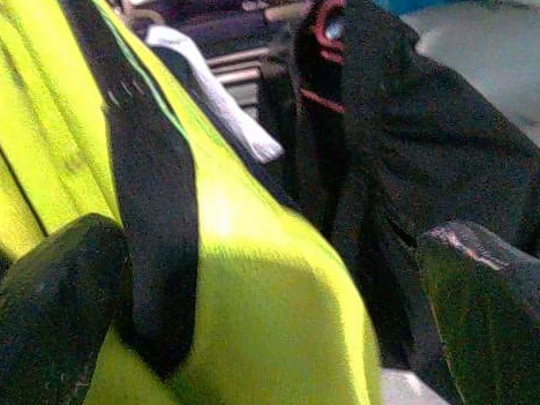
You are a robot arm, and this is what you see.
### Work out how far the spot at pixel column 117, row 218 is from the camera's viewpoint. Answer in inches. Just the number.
4.1

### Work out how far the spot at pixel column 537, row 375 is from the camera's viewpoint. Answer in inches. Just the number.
2.7

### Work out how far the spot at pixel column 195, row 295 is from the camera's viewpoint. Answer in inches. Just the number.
4.0

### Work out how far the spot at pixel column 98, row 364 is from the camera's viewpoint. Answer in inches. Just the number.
3.6

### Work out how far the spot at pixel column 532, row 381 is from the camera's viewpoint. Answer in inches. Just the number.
2.7

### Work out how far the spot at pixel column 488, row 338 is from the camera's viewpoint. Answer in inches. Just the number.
3.1

